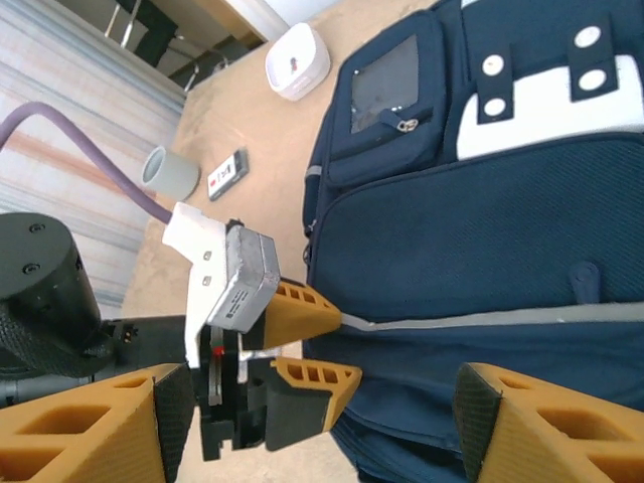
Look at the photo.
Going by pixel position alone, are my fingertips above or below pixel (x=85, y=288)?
below

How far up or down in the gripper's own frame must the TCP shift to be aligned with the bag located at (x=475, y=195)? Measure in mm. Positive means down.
22

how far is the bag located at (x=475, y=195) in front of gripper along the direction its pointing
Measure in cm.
18.4

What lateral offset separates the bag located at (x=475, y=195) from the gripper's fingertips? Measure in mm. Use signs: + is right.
102

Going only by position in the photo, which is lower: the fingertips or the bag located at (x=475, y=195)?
the fingertips

